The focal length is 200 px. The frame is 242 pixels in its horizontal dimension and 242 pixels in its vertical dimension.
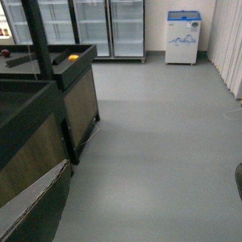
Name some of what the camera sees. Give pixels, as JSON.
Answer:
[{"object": "small yellow fruit", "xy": [74, 57]}, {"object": "white chest freezer", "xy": [182, 38]}]

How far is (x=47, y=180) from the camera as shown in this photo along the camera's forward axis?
0.271ft

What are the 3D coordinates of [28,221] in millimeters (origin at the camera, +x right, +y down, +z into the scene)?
(-31, 34, 69)

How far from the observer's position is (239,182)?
0.092 metres

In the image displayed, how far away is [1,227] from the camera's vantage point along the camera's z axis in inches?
2.45

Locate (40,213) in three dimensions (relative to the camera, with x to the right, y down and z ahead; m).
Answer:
(-0.030, 0.034, 0.076)

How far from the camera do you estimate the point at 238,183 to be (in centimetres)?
9.3

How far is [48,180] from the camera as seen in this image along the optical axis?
3.25 inches

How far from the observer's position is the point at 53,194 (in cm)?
8.3

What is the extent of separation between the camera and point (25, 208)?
69 mm

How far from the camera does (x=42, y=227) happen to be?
3.06 inches
